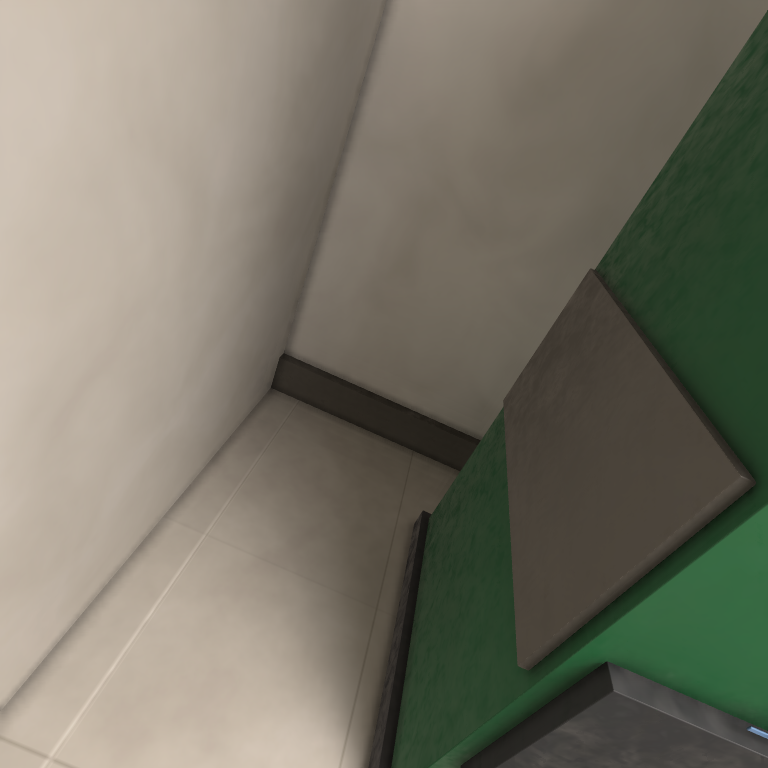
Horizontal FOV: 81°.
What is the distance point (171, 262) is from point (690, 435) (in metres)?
0.89

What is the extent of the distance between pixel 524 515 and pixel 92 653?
108.7 cm

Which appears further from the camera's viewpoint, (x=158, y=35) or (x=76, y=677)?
(x=76, y=677)

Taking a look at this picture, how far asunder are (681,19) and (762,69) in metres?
0.69

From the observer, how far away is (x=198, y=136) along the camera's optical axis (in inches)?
29.97

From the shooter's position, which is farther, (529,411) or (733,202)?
(529,411)

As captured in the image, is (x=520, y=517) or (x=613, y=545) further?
(x=520, y=517)

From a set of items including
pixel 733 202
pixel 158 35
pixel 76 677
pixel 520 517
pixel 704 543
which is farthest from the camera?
pixel 76 677

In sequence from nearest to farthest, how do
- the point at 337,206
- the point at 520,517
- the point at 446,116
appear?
the point at 520,517 < the point at 446,116 < the point at 337,206

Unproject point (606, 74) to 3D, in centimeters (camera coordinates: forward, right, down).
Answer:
(135.5, 67.7, -94.2)

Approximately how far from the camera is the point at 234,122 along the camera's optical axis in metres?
0.85

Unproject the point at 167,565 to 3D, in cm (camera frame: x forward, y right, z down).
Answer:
(131.5, -63.9, 53.6)

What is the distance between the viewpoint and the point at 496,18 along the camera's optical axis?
4.405ft

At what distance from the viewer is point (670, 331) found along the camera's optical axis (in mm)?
721

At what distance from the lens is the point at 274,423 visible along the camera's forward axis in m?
1.95

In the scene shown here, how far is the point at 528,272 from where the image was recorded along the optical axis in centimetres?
168.6

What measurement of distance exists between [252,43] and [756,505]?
39.96 inches

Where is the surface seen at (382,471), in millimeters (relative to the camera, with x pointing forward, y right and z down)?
(1960, -7, 385)

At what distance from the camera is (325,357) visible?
205.0cm

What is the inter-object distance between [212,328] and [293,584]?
0.83 metres

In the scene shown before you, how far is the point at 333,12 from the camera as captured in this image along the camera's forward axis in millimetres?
1056

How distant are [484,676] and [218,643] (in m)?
0.76

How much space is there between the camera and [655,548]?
20.81 inches
